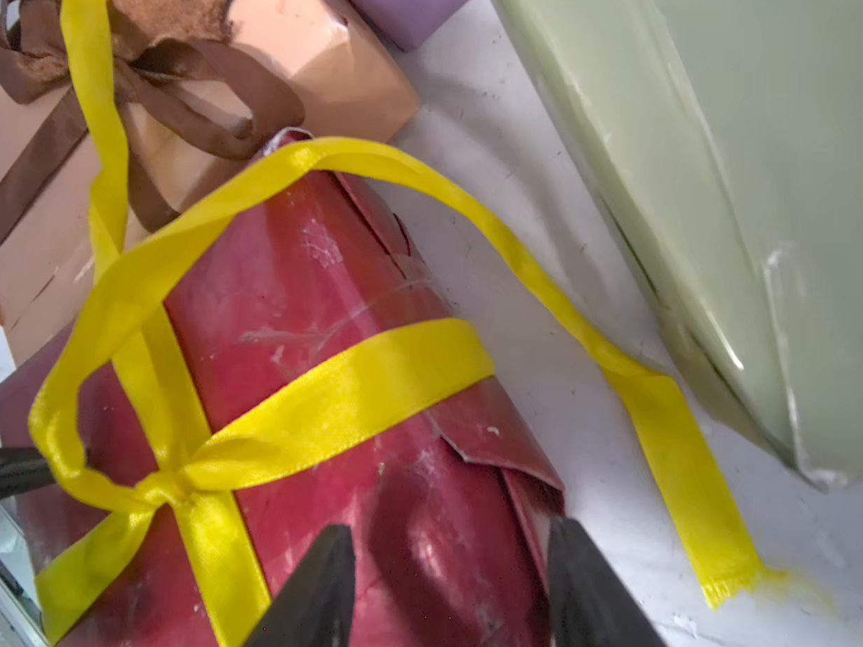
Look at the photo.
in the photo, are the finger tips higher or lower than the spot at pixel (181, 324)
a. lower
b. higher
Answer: a
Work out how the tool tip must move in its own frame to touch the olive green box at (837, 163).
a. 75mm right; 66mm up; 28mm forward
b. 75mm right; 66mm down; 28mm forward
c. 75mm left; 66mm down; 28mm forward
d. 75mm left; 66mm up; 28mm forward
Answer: a
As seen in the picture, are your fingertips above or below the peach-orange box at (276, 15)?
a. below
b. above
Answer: a
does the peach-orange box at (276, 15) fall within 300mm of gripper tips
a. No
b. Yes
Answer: b
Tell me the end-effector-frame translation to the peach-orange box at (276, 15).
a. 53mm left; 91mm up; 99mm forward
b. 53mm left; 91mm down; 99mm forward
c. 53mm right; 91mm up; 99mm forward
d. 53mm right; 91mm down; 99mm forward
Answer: a
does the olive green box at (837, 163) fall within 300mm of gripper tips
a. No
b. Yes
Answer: b
